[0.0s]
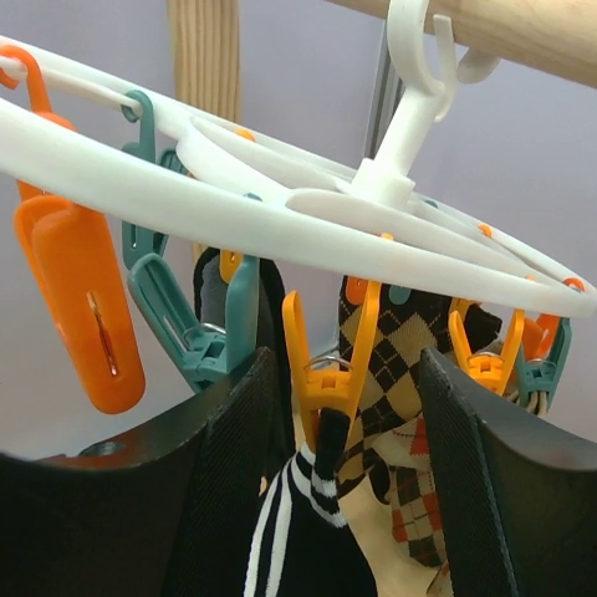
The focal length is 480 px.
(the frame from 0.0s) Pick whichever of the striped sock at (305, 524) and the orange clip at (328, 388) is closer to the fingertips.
orange clip
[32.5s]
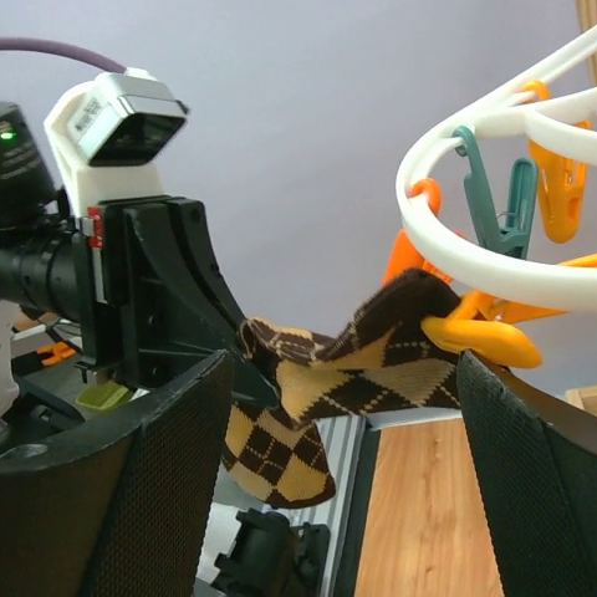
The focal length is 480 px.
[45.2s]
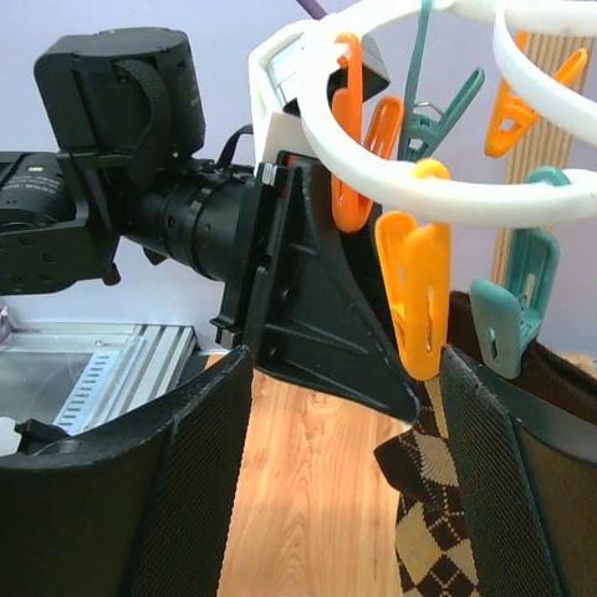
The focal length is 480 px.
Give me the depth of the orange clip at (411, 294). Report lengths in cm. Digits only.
15.5
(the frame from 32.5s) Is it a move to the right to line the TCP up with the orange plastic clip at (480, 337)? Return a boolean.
True
